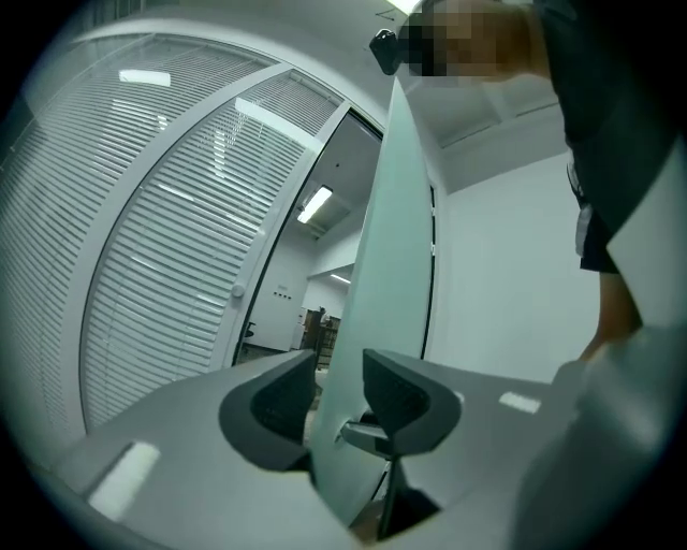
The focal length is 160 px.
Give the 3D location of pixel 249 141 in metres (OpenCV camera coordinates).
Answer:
(-0.305, -0.434, 0.394)

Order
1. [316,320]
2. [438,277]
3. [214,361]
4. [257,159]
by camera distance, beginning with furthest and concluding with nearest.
[316,320], [438,277], [257,159], [214,361]

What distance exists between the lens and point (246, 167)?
1.275 ft

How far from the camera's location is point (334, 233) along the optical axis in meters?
3.177

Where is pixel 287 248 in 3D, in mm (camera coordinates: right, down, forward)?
(-1237, -565, 3428)

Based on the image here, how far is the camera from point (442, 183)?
1143 mm

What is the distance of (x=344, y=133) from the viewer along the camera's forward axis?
1735 mm

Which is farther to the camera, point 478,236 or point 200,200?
point 478,236

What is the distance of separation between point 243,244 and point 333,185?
2576mm

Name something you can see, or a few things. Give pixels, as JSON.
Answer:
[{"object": "glass door", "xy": [393, 235]}]

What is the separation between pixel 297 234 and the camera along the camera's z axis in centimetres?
358.9

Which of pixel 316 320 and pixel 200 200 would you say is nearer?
pixel 200 200

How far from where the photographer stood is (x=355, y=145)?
6.111 feet

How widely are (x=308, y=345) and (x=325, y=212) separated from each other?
2.499 m

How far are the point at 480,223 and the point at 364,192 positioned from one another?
81.26 inches

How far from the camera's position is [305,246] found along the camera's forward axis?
3.682 meters

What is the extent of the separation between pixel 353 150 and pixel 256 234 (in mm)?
2261

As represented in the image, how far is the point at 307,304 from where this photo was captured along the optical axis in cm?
359.3
